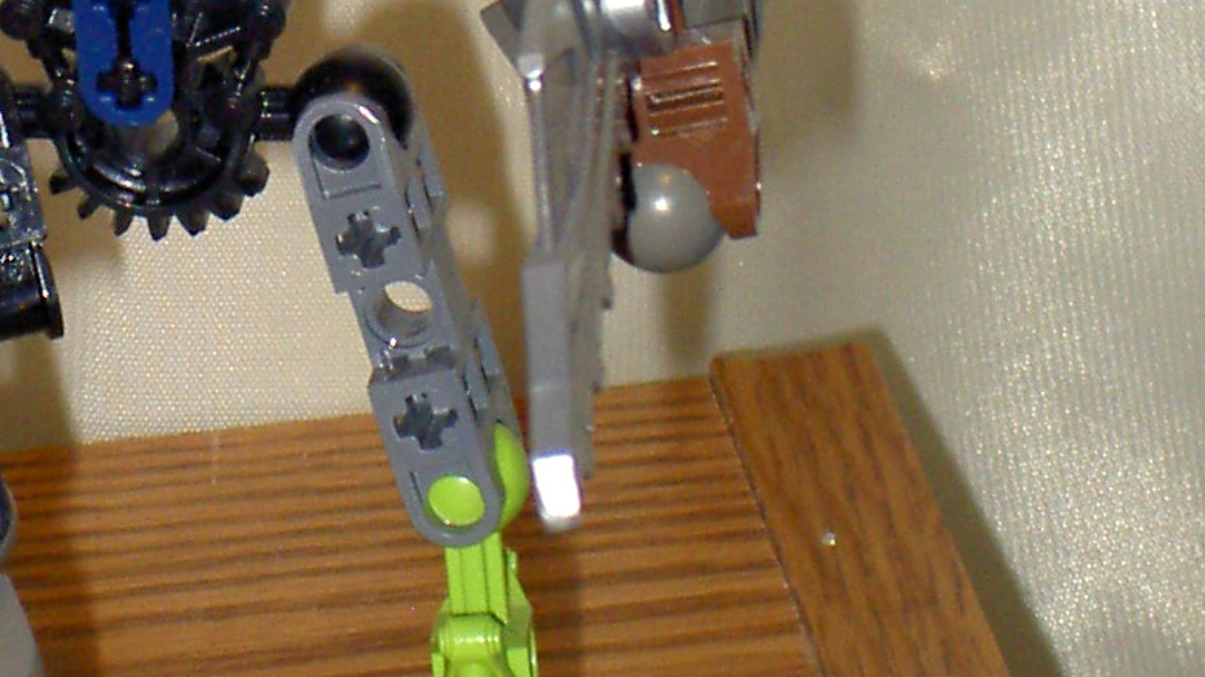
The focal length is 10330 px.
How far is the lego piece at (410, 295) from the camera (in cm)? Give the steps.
Opposite edges: (327, 56), (483, 541)
Physical span ≈ 4.1 cm
Span in the image = √((483 − 327)² + (541 − 56)²) = 509 px
Distance = focal length × physical span / span in the image = 10330 × 4.1 / 509 = 83.2 cm
